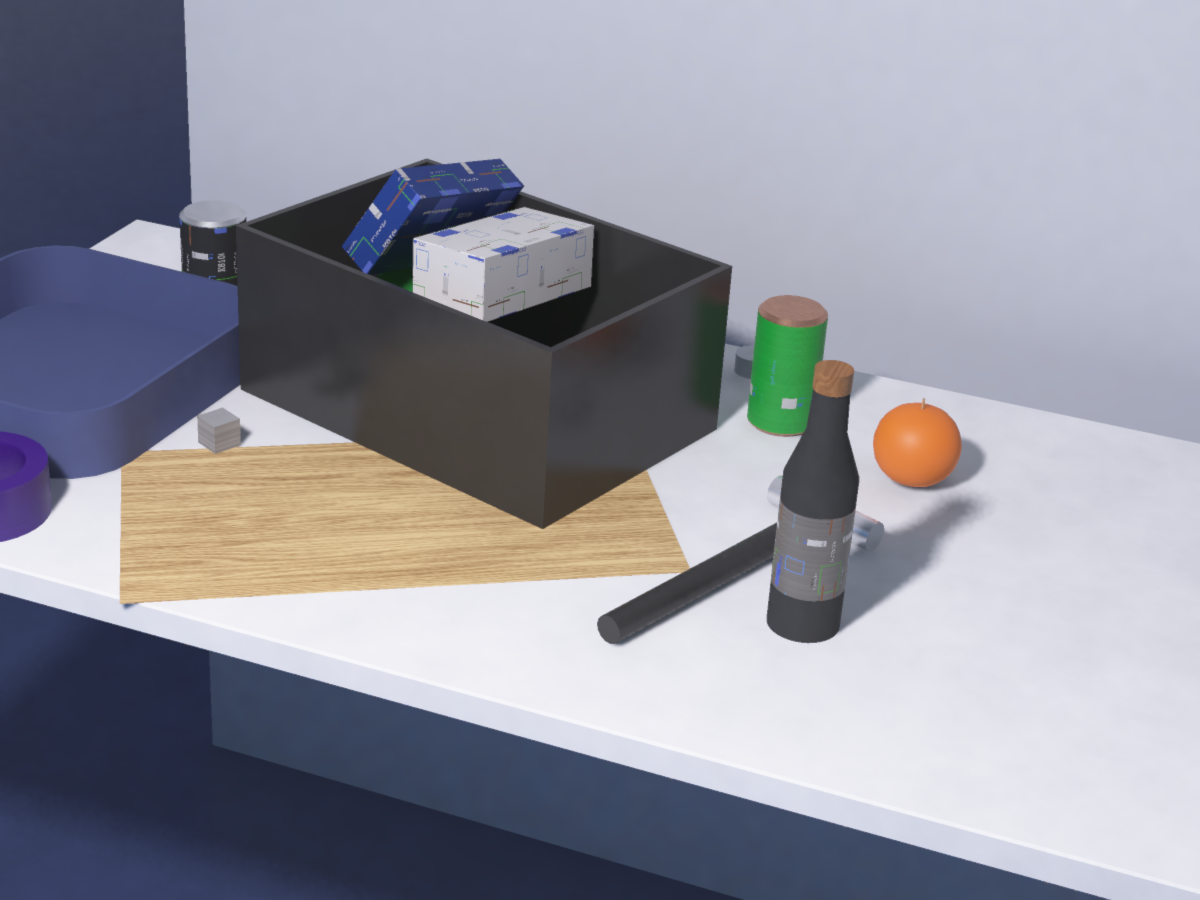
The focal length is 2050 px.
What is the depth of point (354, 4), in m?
2.28
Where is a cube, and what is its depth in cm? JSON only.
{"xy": [219, 430], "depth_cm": 185.6}
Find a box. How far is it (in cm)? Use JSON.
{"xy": [427, 209], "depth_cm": 188.8}
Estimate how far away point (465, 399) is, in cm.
178.4
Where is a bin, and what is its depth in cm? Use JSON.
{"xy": [106, 351], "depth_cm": 202.8}
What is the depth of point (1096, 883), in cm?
143.1
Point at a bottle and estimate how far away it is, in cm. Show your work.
Pixel: (816, 516)
Edges: (780, 496), (855, 506)
Size in pixels = sqrt((855 - 780)**2 + (506 - 496)**2) = 76 px
Physical size ~ 5.9 cm
Distance from the camera = focal length * physical size / size in pixels = 2050 * 5.9 / 76 = 159.1 cm
